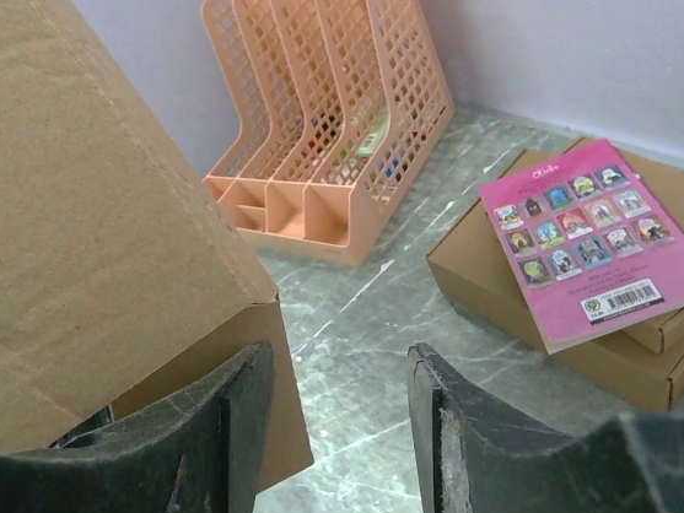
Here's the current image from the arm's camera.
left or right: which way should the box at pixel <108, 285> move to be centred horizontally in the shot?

right

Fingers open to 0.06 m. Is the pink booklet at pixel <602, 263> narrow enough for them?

no

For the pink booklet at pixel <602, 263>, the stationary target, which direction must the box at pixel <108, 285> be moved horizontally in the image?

right

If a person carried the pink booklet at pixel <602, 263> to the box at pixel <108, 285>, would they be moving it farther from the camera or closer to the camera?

closer

